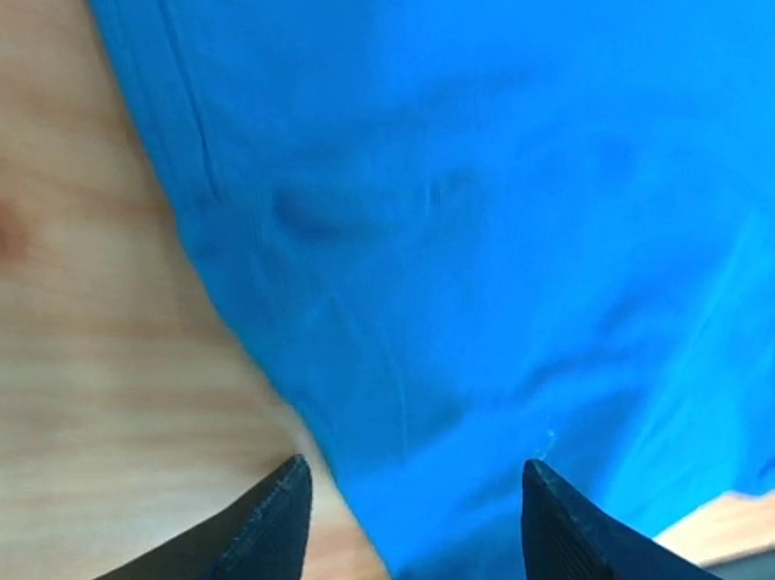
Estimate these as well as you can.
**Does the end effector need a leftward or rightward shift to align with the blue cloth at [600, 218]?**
Right.

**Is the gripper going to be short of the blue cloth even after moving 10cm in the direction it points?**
No.

